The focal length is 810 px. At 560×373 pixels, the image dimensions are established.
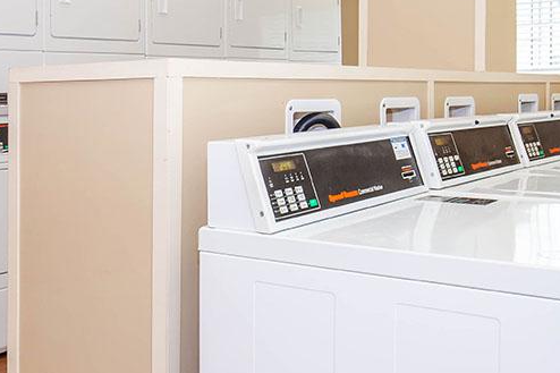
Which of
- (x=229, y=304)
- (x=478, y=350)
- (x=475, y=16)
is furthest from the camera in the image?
(x=475, y=16)

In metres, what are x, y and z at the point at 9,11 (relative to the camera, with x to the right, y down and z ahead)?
(-1.24, -0.80, 3.74)

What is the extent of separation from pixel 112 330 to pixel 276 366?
1.70 ft

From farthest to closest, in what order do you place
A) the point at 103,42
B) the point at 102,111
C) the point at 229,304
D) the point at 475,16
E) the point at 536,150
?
the point at 103,42, the point at 475,16, the point at 536,150, the point at 102,111, the point at 229,304

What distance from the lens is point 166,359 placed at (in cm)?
168

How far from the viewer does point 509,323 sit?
116 centimetres

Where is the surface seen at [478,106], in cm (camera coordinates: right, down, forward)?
(74, -30, 299)

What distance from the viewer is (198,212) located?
1725 mm

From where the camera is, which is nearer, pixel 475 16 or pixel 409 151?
pixel 409 151

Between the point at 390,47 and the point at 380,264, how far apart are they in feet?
7.76

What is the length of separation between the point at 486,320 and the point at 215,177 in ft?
1.98

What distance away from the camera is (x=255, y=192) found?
4.84ft

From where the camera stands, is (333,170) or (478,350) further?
(333,170)

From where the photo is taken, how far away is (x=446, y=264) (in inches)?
48.1

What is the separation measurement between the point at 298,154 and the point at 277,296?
0.31 meters

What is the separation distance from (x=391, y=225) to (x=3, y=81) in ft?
8.97

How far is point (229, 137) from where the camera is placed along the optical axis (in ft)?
5.89

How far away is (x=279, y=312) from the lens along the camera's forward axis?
4.67 ft

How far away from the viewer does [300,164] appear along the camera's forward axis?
1.58m

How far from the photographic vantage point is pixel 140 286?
1.73 metres

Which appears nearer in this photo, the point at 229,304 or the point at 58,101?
the point at 229,304

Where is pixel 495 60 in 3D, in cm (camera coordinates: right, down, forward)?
(91, -53, 336)

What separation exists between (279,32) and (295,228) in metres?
4.34
